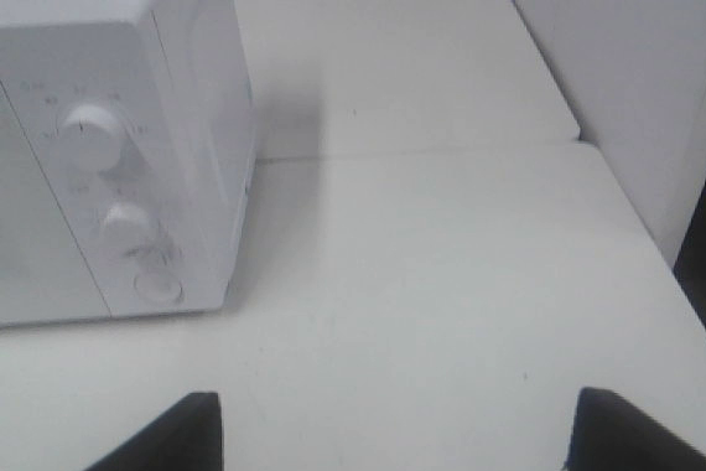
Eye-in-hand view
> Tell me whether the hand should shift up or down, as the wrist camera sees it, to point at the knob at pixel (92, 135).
Up.
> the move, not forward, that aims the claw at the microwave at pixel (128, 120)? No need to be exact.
Left by 17 cm, up by 2 cm.
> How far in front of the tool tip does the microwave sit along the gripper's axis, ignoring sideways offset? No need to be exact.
32 cm.
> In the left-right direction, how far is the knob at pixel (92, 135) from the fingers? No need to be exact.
Left by 19 cm.
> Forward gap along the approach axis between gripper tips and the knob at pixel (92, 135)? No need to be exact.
30 cm.
